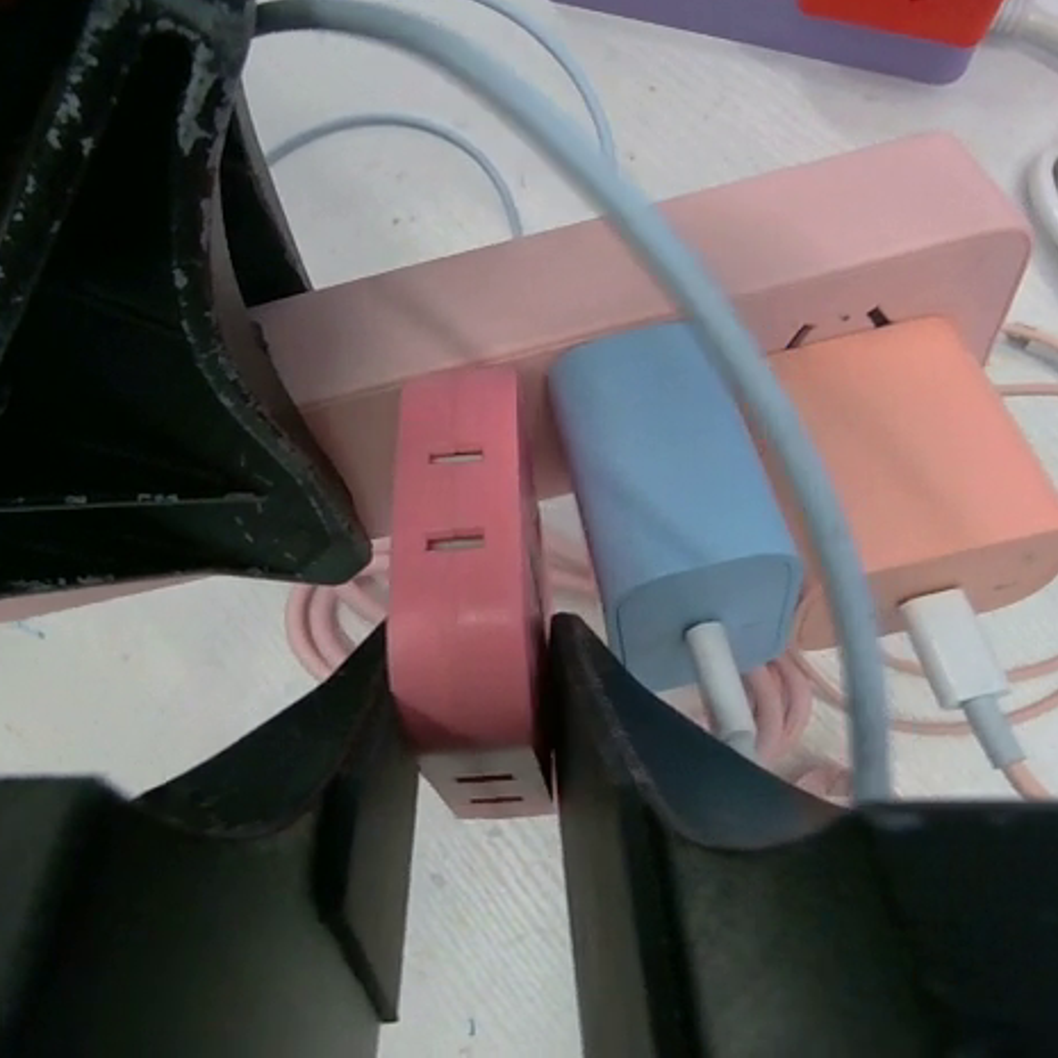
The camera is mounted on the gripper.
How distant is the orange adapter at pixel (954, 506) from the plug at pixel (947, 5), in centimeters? 22.0 centimeters
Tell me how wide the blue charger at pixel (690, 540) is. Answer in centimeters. 2.4 centimeters
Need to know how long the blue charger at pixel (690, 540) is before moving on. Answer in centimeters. 4.4 centimeters
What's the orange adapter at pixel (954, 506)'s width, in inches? 1.1 inches
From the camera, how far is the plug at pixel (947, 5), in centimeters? 26.3 centimeters
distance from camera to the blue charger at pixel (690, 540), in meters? 0.113 meters
